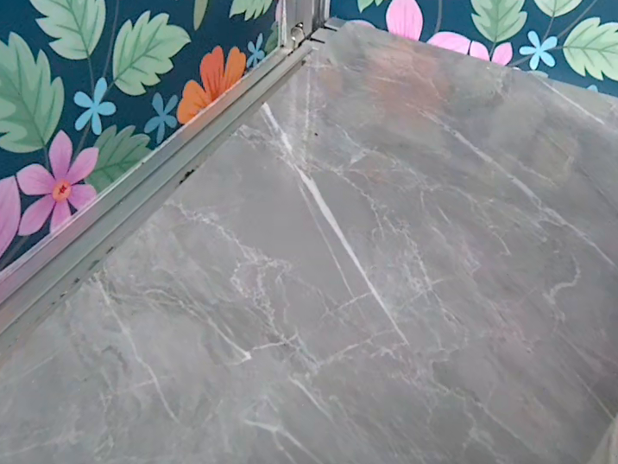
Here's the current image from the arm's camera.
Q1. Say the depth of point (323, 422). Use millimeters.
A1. 233 mm

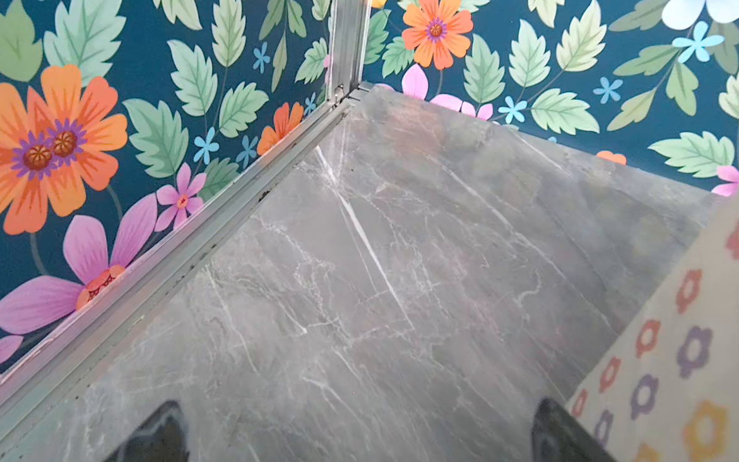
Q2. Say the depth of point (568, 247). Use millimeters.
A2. 359 mm

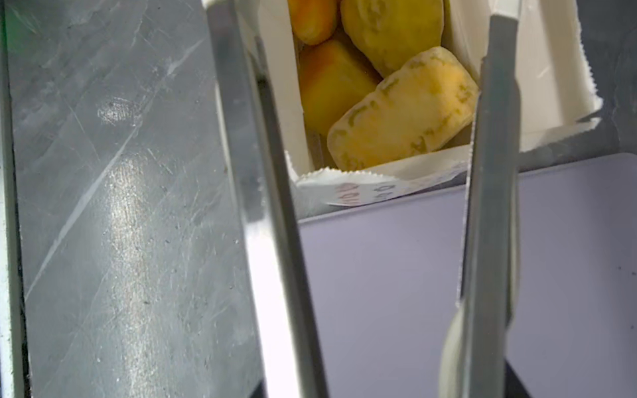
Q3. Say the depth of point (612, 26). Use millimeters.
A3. 420 mm

